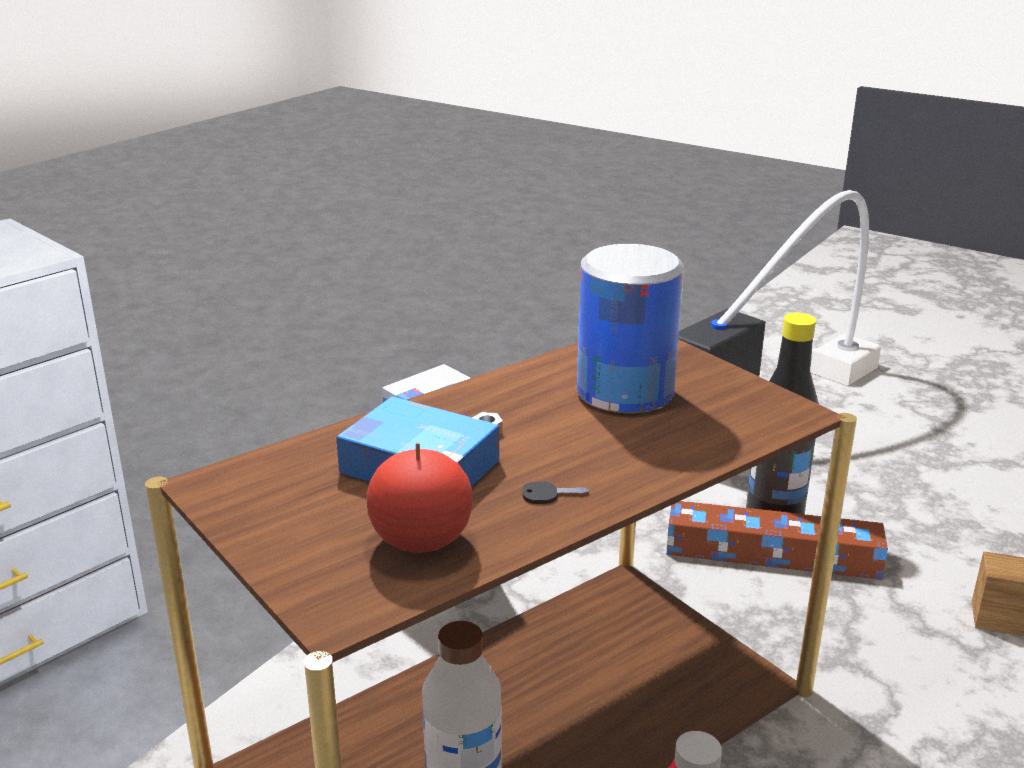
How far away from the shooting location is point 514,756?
2.834ft

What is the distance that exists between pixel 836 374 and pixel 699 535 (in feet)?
1.499

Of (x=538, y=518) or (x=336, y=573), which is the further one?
(x=538, y=518)

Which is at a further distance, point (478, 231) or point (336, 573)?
point (478, 231)

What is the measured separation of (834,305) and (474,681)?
1.113 meters

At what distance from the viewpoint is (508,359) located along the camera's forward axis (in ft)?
10.994

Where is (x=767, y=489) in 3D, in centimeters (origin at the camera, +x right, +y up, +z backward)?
(25.7, -10.6, -111.8)

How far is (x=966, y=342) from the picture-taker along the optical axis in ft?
5.140

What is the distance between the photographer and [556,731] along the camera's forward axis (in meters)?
0.887

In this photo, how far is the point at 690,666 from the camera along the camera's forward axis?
95.6cm

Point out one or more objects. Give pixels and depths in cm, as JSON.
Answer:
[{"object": "box", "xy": [411, 427], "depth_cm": 74.4}, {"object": "can", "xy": [629, 328], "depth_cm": 78.4}]

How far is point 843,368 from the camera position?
56.60 inches

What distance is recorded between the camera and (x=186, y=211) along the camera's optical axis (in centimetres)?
460.8

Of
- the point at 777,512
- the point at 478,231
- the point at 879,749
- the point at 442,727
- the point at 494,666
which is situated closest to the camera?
the point at 442,727

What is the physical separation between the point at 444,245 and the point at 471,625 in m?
3.563

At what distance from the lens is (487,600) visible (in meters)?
1.045

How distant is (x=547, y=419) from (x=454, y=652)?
0.182m

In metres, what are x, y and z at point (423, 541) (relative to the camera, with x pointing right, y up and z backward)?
(-0.051, -0.091, -0.641)
